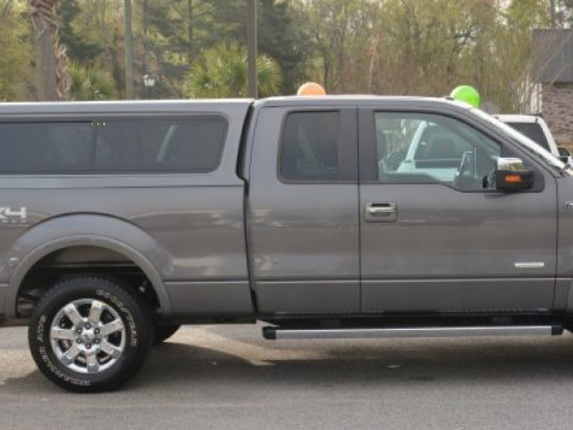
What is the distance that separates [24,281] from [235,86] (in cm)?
2039

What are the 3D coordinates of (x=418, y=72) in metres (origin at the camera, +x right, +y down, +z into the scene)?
(3.92, -4.21, 29.87)

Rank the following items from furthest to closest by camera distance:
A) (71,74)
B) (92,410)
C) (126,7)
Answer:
(126,7) > (71,74) > (92,410)

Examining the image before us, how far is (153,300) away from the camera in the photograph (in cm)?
745

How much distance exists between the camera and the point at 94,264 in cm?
723

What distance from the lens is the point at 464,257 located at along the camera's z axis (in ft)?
22.6

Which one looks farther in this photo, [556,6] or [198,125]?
[556,6]

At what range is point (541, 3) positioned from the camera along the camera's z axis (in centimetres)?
5711

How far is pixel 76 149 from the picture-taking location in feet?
23.5

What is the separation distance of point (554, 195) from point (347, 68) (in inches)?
996

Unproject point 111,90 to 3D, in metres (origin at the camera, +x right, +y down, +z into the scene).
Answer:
(-6.43, -4.55, 37.54)

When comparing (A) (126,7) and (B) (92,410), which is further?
(A) (126,7)

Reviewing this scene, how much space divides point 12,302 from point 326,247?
2215mm

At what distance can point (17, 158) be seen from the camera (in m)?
7.17

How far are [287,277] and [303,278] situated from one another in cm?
12

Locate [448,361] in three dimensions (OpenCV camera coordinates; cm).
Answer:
(126, 114, 777)

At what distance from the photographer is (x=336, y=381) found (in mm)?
7272

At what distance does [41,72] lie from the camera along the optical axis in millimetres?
18947

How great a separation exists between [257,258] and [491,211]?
64.9 inches

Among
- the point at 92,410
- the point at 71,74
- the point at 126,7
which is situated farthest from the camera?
the point at 126,7

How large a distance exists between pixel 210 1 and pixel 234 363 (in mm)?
53377

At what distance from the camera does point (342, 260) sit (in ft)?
22.7

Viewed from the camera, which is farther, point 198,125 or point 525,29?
point 525,29
